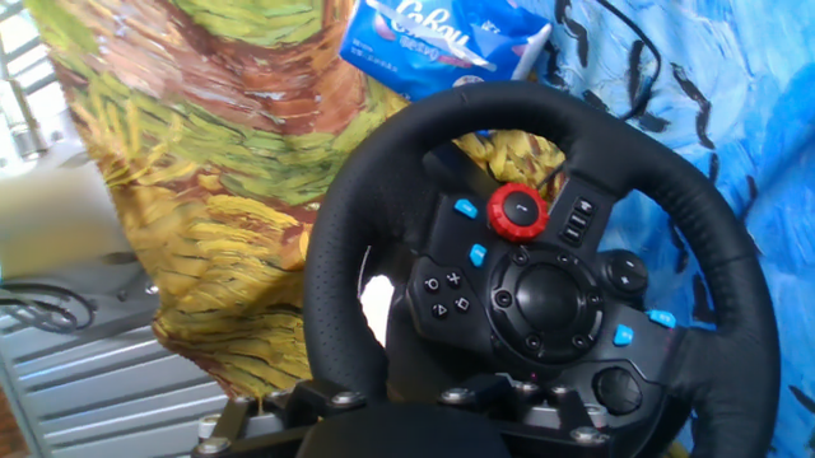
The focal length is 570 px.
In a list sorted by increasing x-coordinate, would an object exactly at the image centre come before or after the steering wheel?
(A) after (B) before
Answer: (B)
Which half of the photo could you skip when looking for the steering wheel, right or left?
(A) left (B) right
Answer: (A)
